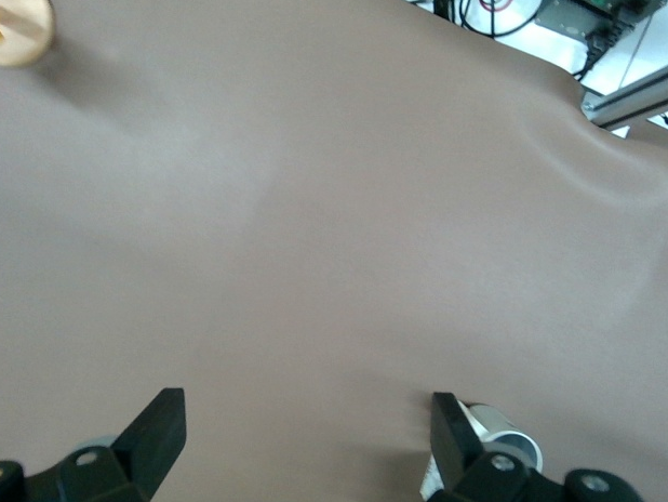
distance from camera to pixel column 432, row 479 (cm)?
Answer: 59.8 cm
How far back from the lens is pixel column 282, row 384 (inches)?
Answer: 23.9 in
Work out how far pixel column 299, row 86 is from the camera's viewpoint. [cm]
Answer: 59.6 cm
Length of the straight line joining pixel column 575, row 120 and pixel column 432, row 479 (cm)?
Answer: 56.6 cm
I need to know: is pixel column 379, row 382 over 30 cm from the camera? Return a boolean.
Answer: true
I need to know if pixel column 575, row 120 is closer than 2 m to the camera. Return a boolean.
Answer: true
